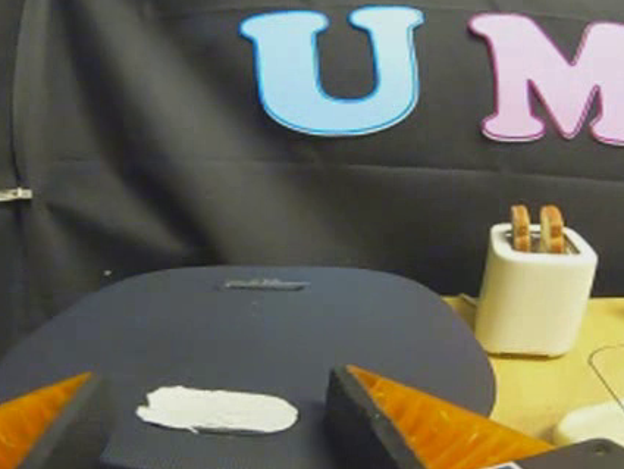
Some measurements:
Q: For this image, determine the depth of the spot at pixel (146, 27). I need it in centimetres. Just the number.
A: 81.1
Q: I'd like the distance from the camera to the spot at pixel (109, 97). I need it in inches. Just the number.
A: 33.0
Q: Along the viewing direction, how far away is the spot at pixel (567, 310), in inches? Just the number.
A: 20.9
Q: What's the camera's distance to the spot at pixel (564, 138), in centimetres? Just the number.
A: 75.3
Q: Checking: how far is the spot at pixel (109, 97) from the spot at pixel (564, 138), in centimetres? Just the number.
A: 88.3
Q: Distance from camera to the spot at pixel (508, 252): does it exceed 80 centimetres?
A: nope
